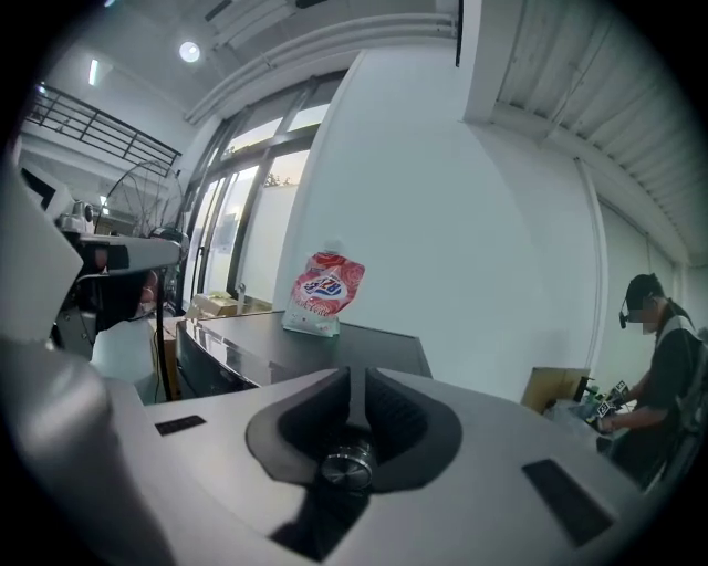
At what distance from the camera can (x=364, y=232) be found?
100.5cm

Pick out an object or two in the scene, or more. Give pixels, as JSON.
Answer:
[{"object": "dial", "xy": [346, 467]}, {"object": "person", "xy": [660, 365]}]

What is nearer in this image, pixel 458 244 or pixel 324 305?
pixel 324 305

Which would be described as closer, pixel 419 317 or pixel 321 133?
pixel 419 317

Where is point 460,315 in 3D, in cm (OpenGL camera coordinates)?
(57.6, -16.2, -83.5)

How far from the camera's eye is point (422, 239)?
913 millimetres

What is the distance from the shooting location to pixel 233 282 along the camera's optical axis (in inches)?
69.12

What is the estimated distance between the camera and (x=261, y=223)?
5.559ft

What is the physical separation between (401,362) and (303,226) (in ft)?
3.57

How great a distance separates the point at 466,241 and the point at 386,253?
18.63 inches

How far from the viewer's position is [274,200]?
1670 mm

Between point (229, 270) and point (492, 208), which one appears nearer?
point (492, 208)

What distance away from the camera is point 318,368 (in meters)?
0.28

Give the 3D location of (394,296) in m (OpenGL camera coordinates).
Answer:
(0.215, -0.060, -0.939)

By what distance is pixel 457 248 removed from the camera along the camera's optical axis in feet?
2.81

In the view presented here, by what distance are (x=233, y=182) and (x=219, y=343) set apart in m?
2.86

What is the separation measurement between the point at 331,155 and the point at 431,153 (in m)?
0.75

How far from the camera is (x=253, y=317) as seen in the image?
0.52 meters
